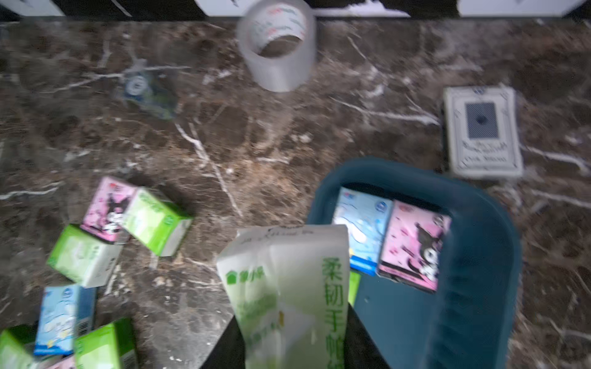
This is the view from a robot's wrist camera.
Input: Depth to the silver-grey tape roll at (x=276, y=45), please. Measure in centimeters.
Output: 30.4 cm
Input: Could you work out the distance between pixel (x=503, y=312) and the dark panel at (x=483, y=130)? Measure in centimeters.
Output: 16.5 cm
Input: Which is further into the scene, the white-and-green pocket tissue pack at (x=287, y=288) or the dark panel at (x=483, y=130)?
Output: the dark panel
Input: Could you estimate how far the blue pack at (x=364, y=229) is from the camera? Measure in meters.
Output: 0.211 m
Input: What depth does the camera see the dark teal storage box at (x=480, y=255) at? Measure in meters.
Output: 0.191 m
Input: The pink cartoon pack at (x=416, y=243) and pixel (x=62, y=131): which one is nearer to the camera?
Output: the pink cartoon pack at (x=416, y=243)
